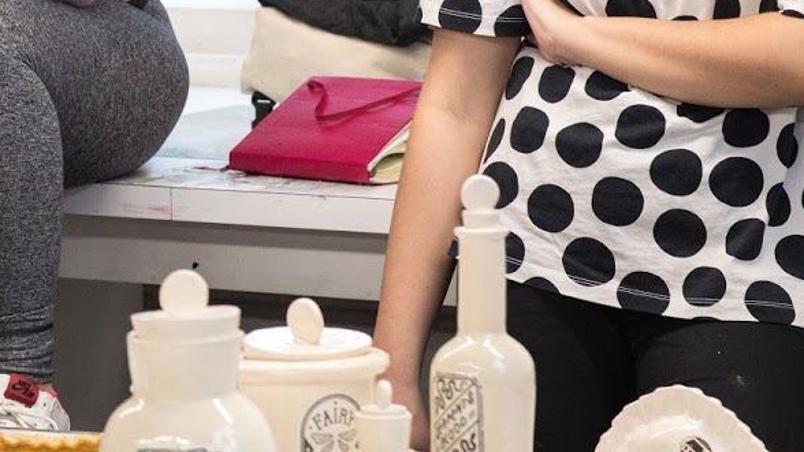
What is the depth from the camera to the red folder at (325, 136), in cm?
435.6
